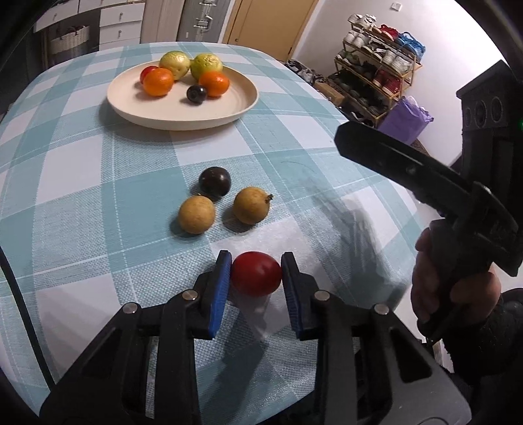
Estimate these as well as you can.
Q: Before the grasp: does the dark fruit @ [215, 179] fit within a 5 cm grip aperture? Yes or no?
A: Yes
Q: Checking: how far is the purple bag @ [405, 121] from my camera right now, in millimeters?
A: 1030
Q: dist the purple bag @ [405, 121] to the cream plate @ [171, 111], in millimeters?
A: 1486
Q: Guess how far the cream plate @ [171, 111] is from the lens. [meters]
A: 0.201
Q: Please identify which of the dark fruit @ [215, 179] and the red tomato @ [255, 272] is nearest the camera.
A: red tomato
